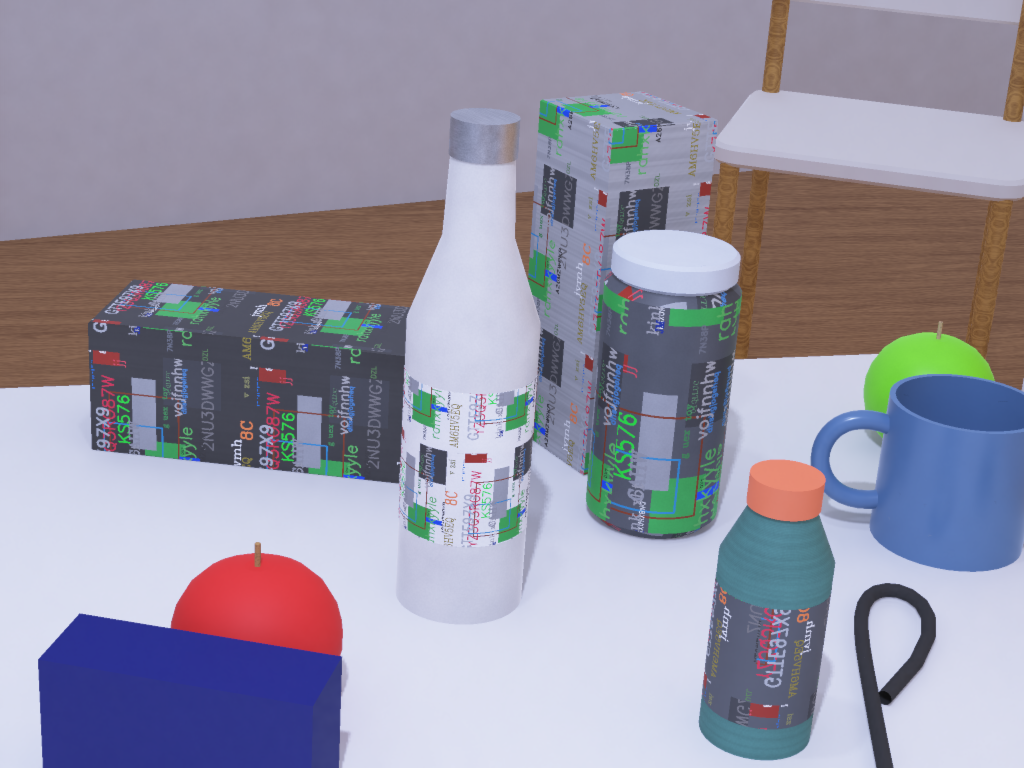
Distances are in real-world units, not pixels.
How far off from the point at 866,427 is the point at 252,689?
38.7 centimetres

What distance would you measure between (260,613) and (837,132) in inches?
80.75

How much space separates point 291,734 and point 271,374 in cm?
32.0

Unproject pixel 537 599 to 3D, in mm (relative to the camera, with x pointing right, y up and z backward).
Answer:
(12, -102, -839)

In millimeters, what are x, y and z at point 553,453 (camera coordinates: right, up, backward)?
(23, -39, -994)

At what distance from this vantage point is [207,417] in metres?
0.947

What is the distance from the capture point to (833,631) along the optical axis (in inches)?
32.60

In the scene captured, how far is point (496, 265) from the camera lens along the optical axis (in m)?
0.761

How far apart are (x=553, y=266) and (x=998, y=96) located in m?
3.785

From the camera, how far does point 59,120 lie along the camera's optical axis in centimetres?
332.4

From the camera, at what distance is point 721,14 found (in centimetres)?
397.8

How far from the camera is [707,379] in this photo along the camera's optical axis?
0.872m

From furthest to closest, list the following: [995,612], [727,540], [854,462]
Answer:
[854,462], [995,612], [727,540]

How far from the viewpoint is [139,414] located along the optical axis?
37.45 inches

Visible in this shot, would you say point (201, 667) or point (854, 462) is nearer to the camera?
point (201, 667)

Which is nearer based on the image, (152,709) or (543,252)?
(152,709)

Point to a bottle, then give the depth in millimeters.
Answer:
[769,617], 700 millimeters

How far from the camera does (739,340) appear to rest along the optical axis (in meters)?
2.996
